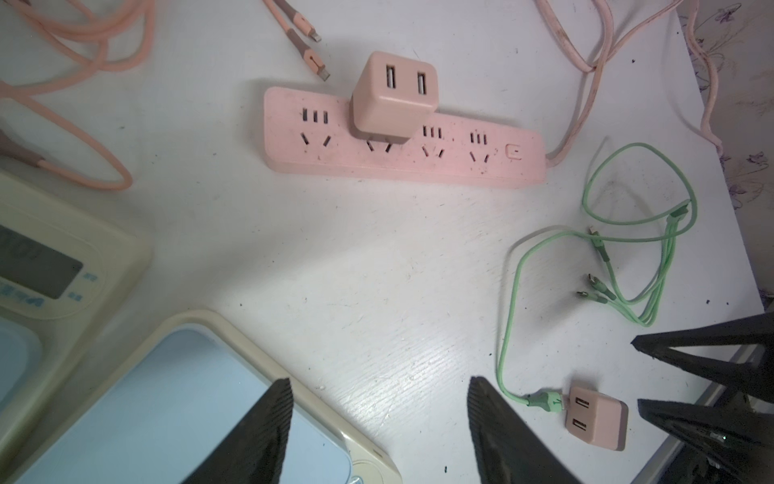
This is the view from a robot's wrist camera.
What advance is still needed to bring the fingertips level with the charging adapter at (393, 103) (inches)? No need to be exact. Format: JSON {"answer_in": 4}
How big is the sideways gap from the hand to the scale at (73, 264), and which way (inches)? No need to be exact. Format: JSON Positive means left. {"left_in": 6}
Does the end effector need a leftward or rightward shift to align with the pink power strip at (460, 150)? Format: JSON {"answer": "right"}
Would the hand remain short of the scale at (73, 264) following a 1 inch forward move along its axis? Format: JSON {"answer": true}
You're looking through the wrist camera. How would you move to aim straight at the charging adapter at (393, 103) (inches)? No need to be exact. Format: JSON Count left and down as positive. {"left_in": 0, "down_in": -3}
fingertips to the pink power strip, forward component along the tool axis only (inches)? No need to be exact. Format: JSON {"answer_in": 6}
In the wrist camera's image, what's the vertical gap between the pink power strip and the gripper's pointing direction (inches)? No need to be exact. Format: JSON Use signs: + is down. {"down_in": -2}
